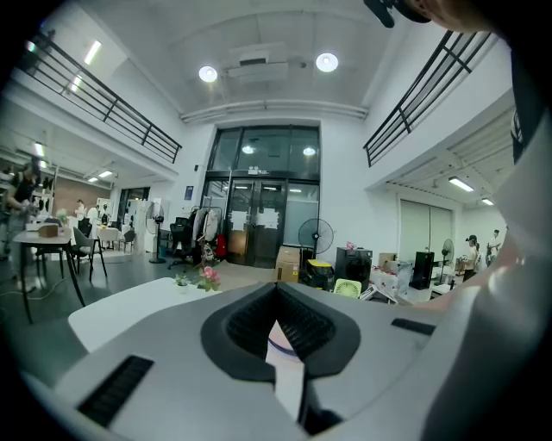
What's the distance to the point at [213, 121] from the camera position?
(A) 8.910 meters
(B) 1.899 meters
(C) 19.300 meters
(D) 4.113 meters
(D) 4.113 meters
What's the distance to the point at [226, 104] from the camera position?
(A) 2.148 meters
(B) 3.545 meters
(B) 3.545 meters
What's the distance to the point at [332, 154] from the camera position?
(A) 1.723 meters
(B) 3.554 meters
(B) 3.554 meters
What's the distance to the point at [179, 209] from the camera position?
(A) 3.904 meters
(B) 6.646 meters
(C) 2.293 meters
(A) 3.904 meters
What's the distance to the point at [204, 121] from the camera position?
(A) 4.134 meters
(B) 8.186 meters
(A) 4.134 meters
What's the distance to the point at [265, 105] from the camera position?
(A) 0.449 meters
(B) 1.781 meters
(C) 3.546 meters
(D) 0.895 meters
(C) 3.546 meters
